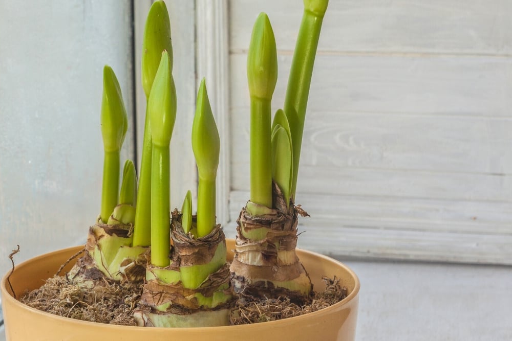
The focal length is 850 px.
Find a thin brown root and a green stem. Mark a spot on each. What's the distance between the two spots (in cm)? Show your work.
Thin brown root: pixel (12, 270), depth ~ 73.6 cm
Green stem: pixel (144, 192), depth ~ 70.8 cm
Gap in the image plane ~ 13.4 cm
Depth gap = 73.6 - 70.8 = 2.8 cm
Total distance = sqrt(gap in the image plane**2 + depth gap**2) = sqrt(13.4**2 + 2.8**2) = 13.7 cm
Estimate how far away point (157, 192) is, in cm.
63.9
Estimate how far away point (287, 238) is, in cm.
71.8
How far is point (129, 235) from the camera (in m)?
0.723
